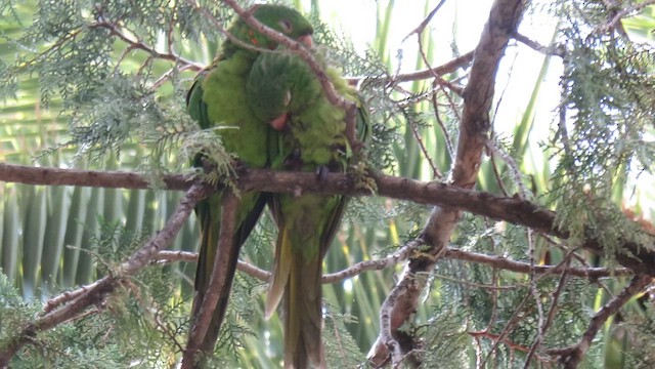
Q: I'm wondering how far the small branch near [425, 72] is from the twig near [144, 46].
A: 26 centimetres
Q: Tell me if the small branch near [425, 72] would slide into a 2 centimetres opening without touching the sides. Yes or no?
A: yes
